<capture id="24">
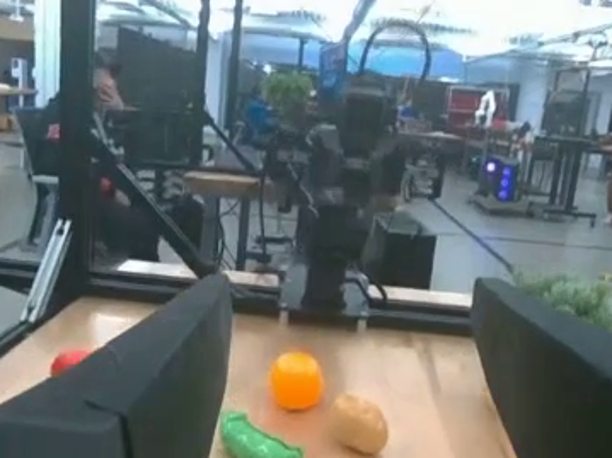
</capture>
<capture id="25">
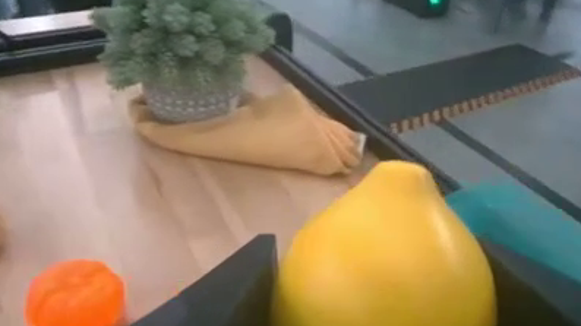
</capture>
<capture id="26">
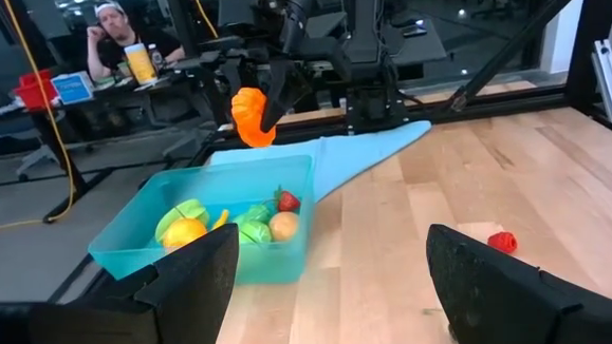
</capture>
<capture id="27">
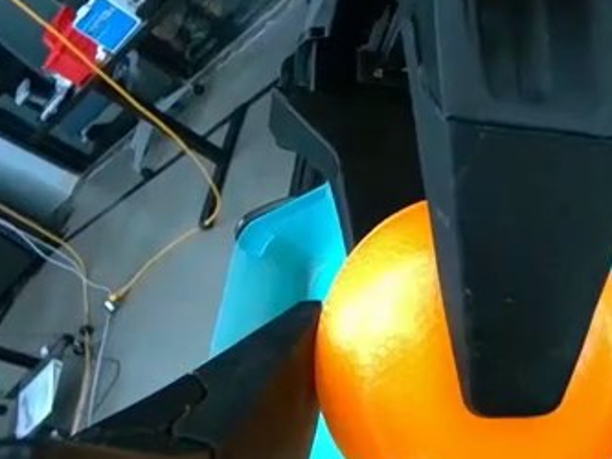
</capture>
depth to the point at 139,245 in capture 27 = 3.5 metres
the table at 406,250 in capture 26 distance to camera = 0.4 metres
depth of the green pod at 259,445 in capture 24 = 0.4 metres
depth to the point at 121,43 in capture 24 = 2.3 metres
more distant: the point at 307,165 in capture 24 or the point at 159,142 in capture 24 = the point at 159,142 in capture 24
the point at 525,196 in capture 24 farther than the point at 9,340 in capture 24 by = 4.5 metres
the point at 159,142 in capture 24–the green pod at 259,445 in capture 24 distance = 2.0 metres
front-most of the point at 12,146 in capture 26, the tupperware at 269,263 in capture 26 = the tupperware at 269,263 in capture 26
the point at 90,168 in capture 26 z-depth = 3.2 metres
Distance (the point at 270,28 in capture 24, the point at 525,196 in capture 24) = 2.7 metres
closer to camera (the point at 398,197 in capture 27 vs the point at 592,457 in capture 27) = the point at 592,457 in capture 27
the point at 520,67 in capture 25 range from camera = 2.7 metres
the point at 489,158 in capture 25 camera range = 2.0 metres
